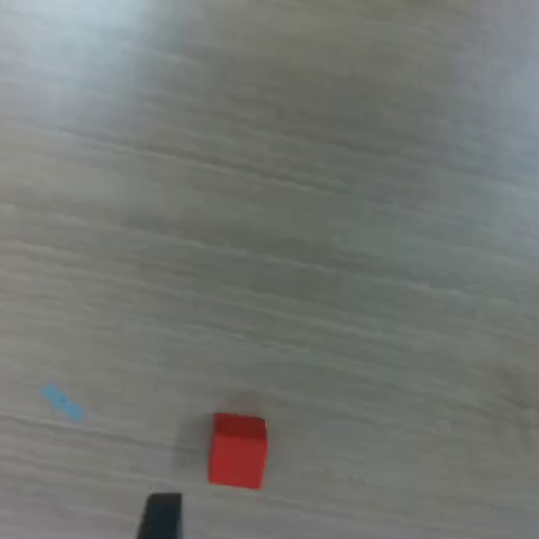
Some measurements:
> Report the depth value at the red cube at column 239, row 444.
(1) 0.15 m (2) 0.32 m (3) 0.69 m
(2) 0.32 m
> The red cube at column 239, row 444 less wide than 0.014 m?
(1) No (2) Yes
(1) No
